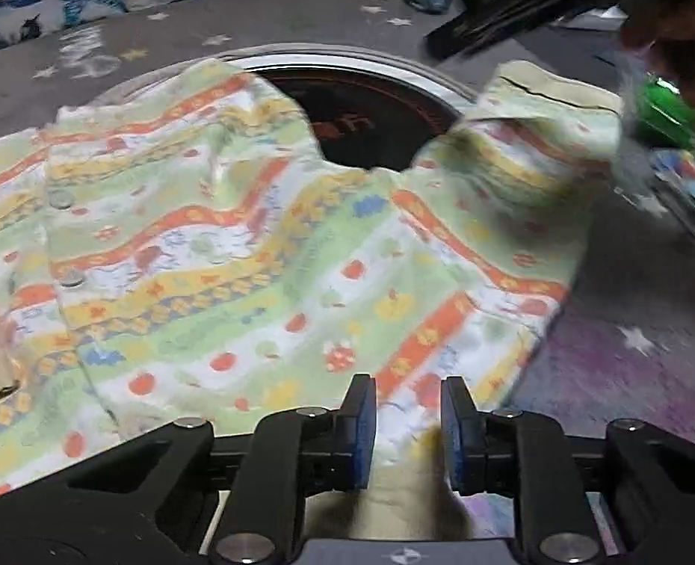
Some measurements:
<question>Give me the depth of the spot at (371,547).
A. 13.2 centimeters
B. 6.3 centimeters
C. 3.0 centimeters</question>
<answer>B. 6.3 centimeters</answer>
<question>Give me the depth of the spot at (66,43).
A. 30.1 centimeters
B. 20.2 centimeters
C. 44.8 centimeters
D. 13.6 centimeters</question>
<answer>C. 44.8 centimeters</answer>
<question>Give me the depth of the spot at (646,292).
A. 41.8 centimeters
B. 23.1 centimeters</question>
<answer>B. 23.1 centimeters</answer>
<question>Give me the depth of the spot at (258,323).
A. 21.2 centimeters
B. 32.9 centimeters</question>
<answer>A. 21.2 centimeters</answer>
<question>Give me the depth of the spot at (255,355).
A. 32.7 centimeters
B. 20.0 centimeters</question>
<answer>B. 20.0 centimeters</answer>
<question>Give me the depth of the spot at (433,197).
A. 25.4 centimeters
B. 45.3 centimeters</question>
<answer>A. 25.4 centimeters</answer>
